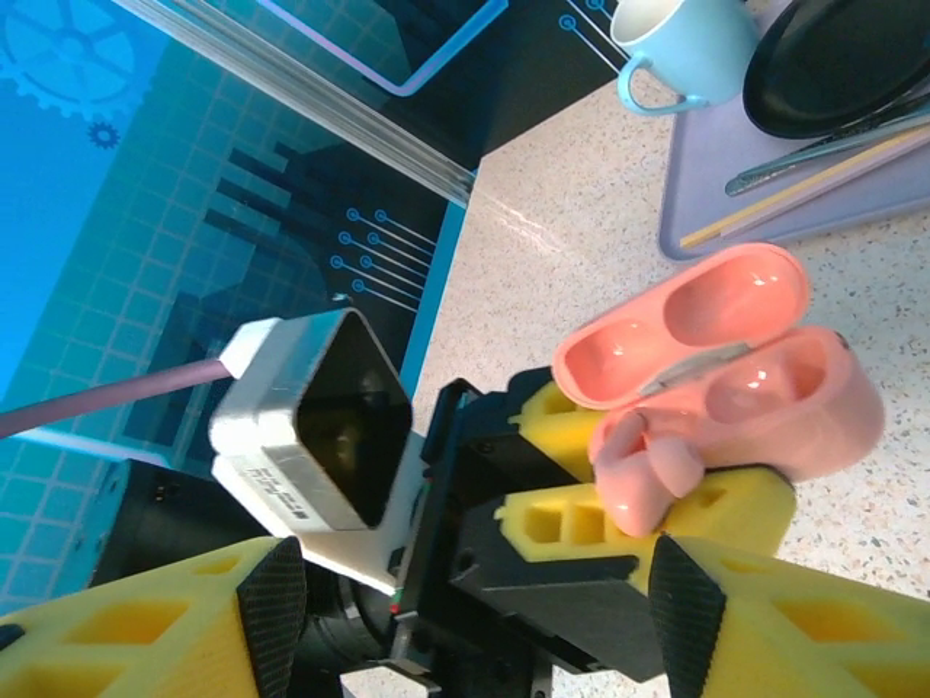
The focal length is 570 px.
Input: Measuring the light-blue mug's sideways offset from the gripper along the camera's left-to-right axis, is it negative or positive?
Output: positive
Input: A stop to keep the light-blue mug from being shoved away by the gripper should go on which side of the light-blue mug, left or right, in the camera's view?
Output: right
